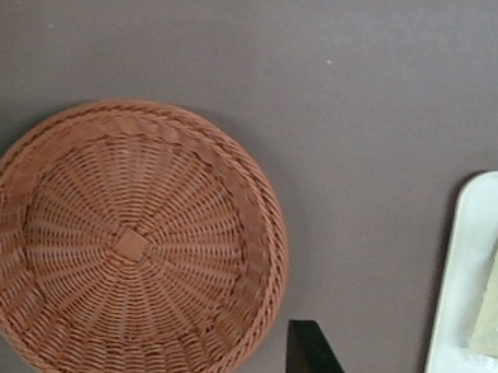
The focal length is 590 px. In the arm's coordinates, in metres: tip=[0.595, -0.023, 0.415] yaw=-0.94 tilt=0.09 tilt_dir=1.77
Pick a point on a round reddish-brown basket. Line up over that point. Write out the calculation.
Round reddish-brown basket: pixel (131, 235)
Going straight down, the gripper lands at: (181, 143)
Offset right in the picture ≈ -0.051 m
Offset up in the picture ≈ -0.092 m
Picture right, in the arm's axes = (cos(yaw), sin(yaw)) = (cos(-0.94), sin(-0.94)) = (0.590, -0.808)
Picture up, in the arm's axes = (-sin(yaw), cos(yaw)) = (0.808, 0.590)
Move = offset right × picture right + offset up × picture up = -0.051 × (0.590, -0.808) + (-0.092) × (0.808, 0.590) = (-0.104, -0.013) m
Goal = tip + move = (0.595, -0.023) + (-0.104, -0.013) = (0.491, -0.036) m
Distance to move = √((-0.104)² + (-0.013)²) = 0.105 m
Lined up before moving (within 0.02 m)? 0.105 ≥ 0.02, so no
